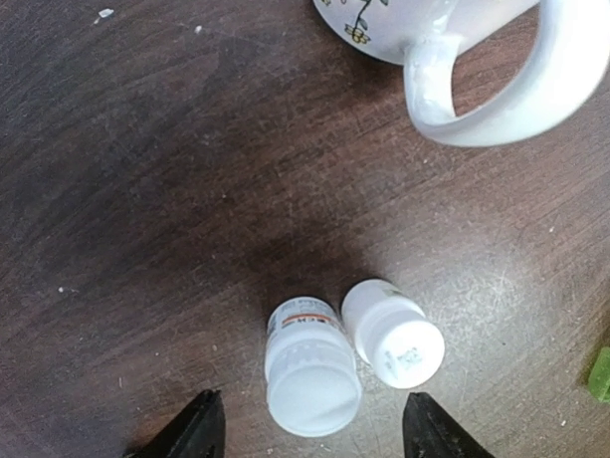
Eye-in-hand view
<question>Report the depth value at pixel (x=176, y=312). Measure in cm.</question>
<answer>Roughly 14.5 cm from the viewpoint.</answer>
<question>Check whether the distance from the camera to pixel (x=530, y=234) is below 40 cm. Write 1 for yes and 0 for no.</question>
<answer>1</answer>
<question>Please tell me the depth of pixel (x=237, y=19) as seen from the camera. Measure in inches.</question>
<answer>5.2 in or so.</answer>
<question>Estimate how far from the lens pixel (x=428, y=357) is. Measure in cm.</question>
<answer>Maybe 10.2 cm.</answer>
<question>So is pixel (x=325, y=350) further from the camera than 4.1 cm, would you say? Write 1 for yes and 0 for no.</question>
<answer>1</answer>
